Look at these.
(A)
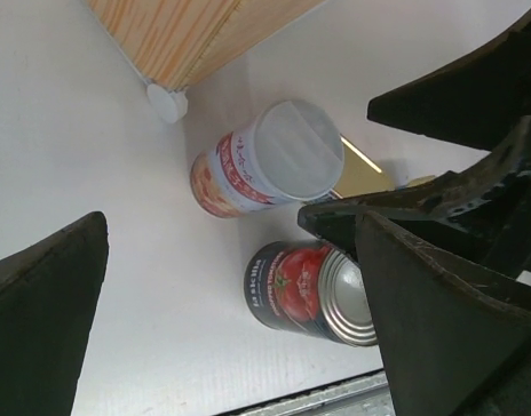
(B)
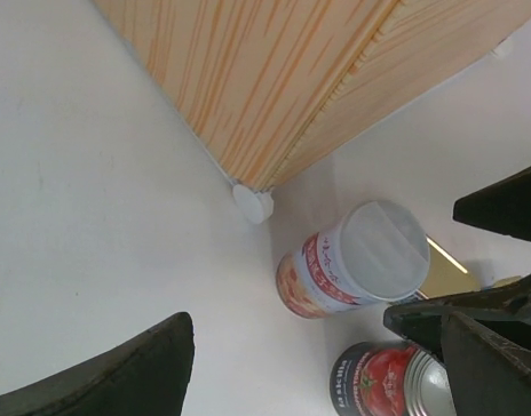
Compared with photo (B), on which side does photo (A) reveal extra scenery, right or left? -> right
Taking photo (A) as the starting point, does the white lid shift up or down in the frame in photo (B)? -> down
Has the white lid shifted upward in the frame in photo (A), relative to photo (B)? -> yes
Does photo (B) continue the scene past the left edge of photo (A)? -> yes
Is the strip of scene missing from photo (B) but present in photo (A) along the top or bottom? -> bottom
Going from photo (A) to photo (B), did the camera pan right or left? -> left
